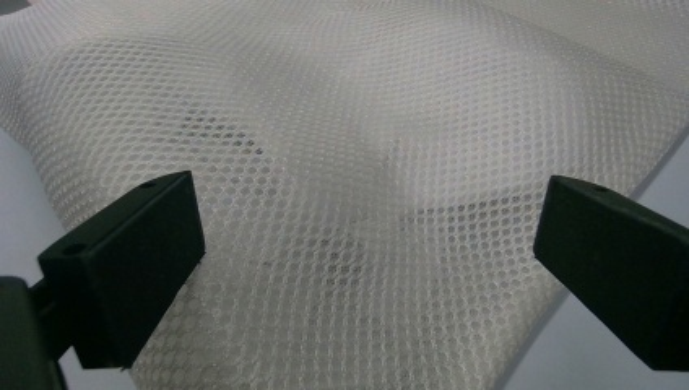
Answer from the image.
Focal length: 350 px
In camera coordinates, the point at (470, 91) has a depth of 16.6cm.
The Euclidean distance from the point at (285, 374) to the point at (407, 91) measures 13.5cm.
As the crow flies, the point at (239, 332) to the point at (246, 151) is 7.1cm.
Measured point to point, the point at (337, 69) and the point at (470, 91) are 6.8cm apart.
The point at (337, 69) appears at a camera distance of 18.3cm.
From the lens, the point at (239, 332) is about 9.3cm away.
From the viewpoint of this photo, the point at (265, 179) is 13.3cm away.
